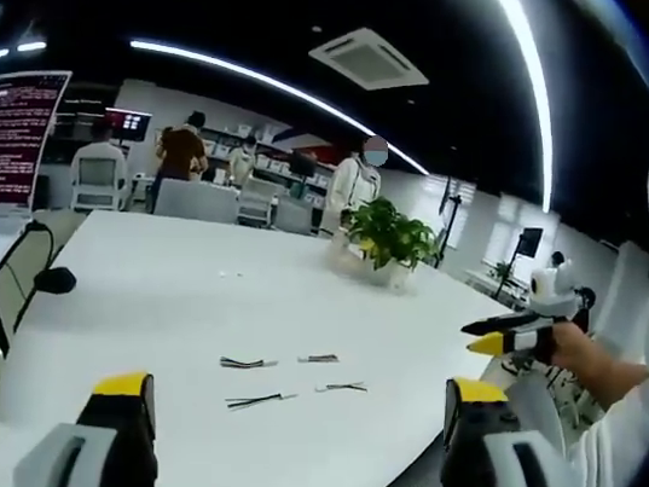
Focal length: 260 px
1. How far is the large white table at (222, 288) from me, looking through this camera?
The large white table at (222, 288) sits about 0.554 meters away.
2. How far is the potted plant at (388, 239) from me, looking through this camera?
The potted plant at (388, 239) sits about 0.927 meters away.
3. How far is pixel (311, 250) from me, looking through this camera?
Pixel (311, 250) sits about 1.199 meters away.
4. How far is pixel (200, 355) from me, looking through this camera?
Pixel (200, 355) sits about 0.318 meters away.
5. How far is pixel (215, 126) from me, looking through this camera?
Pixel (215, 126) sits about 4.956 meters away.
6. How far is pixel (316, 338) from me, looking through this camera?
Pixel (316, 338) sits about 0.477 meters away.
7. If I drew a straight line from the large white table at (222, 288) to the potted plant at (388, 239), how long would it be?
It's about 0.613 meters.
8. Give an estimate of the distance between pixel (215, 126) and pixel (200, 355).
Around 5.875 meters, point to point.
